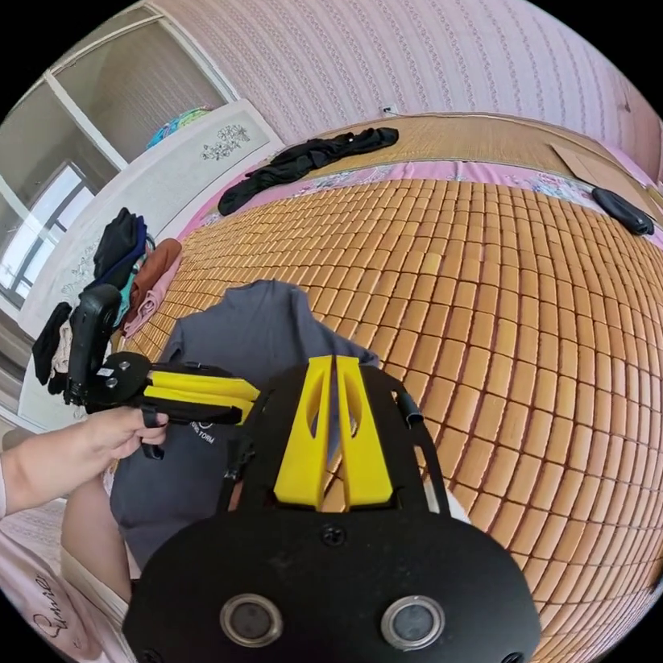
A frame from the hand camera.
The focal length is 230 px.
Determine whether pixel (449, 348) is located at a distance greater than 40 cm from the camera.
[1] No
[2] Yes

1

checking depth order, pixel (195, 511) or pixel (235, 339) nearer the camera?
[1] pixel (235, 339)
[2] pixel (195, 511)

2

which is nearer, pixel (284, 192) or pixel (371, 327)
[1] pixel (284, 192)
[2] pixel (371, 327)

2

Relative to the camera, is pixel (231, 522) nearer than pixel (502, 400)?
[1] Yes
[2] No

1

